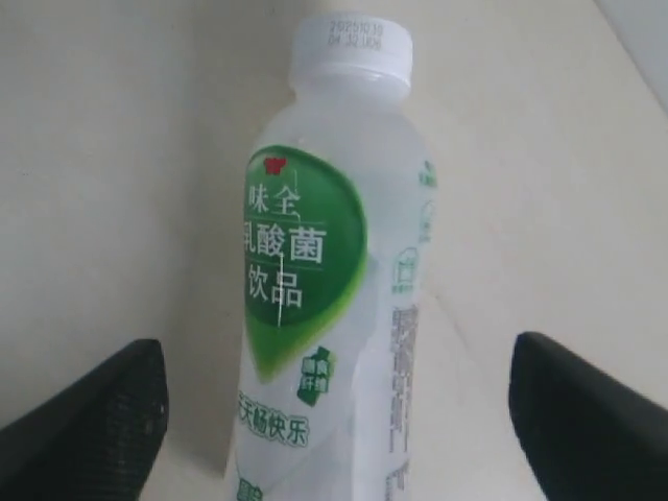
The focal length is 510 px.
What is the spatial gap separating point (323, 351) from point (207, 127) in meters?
0.11

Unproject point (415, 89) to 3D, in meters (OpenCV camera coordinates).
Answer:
(0.036, -0.061, 0.223)

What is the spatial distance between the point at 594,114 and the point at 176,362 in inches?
8.49

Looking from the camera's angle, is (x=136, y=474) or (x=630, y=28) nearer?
(x=136, y=474)

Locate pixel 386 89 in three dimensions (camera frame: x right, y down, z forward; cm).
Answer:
(1.7, -4.4, 16.2)

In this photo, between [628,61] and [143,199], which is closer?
[143,199]

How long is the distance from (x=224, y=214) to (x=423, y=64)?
107 millimetres

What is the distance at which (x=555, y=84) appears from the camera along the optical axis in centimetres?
23.8

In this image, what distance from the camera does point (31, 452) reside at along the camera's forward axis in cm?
7.2

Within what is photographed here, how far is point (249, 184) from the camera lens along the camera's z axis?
0.15m

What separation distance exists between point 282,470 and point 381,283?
58 millimetres

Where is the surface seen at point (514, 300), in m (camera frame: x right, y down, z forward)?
(0.083, 0.032, 0.235)

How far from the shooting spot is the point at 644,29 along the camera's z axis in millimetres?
215

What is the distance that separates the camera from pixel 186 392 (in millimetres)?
205

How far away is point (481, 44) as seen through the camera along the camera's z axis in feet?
0.75

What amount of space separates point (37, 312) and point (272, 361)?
0.11m

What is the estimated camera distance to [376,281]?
0.469 ft

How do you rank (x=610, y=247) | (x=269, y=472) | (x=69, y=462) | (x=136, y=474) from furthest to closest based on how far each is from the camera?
(x=610, y=247) → (x=269, y=472) → (x=136, y=474) → (x=69, y=462)

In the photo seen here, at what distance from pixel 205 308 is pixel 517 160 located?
0.496 ft

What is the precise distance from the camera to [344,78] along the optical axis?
15.8cm

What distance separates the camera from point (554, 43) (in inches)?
9.34

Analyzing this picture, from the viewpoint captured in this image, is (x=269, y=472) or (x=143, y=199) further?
(x=143, y=199)

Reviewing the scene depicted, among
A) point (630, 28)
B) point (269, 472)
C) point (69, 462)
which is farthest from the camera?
point (630, 28)
